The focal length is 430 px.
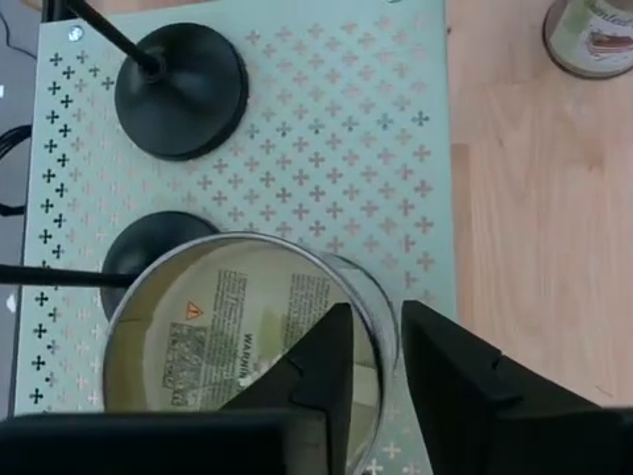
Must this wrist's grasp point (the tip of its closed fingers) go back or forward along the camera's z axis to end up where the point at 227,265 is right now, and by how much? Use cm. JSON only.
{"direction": "forward", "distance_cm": 2.5}

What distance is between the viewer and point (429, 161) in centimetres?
19.0

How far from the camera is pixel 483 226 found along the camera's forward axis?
0.313m

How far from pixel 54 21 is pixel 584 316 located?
0.389 m

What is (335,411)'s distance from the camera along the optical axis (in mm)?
65

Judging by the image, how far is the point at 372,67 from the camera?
0.200 m

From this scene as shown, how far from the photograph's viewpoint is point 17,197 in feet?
4.172

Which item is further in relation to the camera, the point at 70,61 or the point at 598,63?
the point at 598,63

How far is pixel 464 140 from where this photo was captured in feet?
1.059

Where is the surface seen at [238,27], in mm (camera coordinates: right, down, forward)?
(-39, -105, 215)

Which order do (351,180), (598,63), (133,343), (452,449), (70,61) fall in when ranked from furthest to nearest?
(598,63) → (70,61) → (351,180) → (133,343) → (452,449)

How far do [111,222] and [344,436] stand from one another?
0.598 feet

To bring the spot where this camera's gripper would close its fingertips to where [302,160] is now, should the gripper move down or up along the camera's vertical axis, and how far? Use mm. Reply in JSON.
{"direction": "up", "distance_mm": 56}

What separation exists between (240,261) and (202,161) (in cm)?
9.5

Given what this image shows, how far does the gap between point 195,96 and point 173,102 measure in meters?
0.011

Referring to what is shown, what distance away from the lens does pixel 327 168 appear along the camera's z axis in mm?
199

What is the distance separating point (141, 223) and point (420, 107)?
0.142 meters

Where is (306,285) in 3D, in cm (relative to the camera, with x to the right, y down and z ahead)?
(-0.3, 1.5, 13.5)

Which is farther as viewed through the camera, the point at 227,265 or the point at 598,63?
the point at 598,63

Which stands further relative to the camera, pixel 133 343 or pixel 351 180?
pixel 351 180

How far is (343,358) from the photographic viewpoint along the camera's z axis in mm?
75

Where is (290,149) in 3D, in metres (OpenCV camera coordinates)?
(-0.012, -0.042, 0.204)

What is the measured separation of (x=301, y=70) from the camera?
0.207 metres

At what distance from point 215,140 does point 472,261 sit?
0.674 ft

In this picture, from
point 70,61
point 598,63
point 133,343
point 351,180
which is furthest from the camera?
point 598,63

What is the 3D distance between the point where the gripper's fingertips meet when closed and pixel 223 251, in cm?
5.1

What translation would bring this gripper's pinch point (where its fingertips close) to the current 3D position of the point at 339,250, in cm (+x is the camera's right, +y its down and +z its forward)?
(-0.4, -1.4, 8.5)
